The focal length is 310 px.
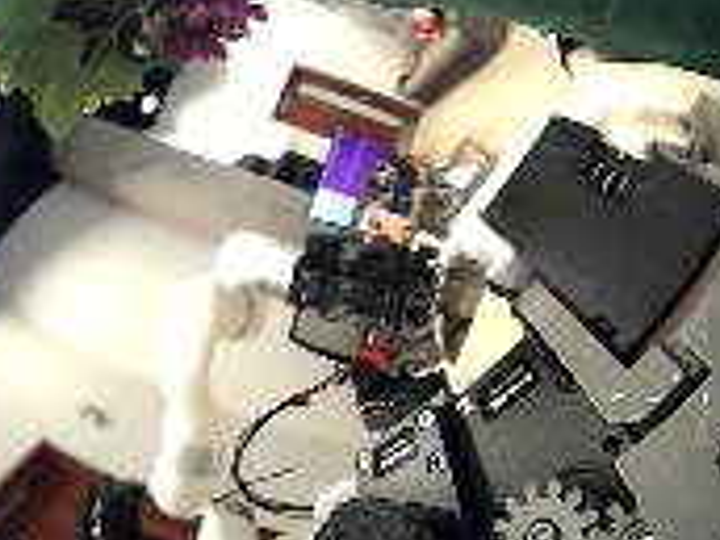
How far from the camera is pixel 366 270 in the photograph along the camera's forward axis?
0.314m

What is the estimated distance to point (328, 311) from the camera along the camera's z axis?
31.6cm

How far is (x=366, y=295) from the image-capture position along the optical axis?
0.309 metres

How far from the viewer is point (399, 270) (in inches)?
12.34

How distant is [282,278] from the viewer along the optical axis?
1.218 feet

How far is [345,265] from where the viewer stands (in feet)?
1.040

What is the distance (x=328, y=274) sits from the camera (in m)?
0.319
